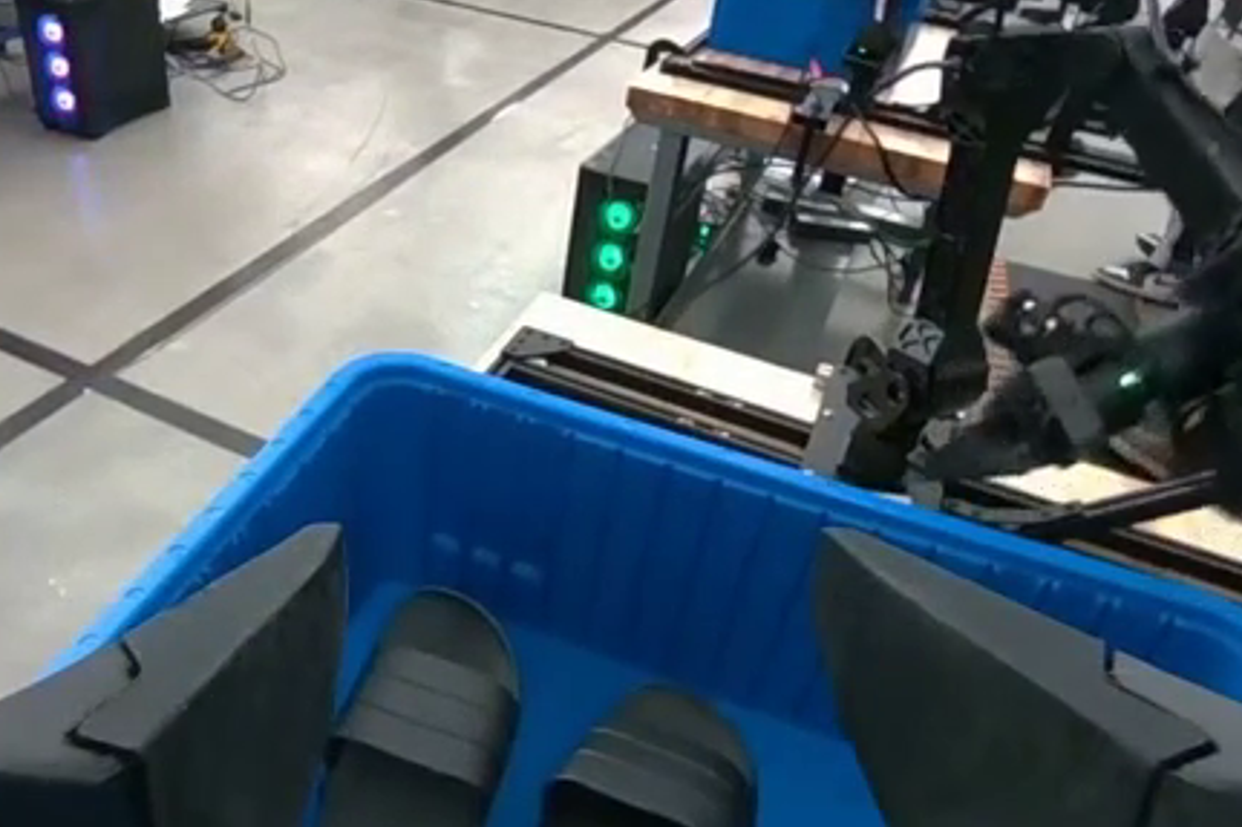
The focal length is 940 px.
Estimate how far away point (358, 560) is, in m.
0.67
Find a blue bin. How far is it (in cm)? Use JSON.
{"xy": [621, 534], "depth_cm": 62.5}
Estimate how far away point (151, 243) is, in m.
2.90
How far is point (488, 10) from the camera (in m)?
5.25
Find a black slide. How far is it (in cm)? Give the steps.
Pixel: (646, 814)
Opposite edges: (545, 799), (754, 825)
Size in the image = sqrt((754 - 545)^2 + (825 - 799)^2) = 211 px
True size ≈ 11.0 cm
Depth = focal length * true size / size in the image = 940 * 11.0 / 211 = 49.0 cm
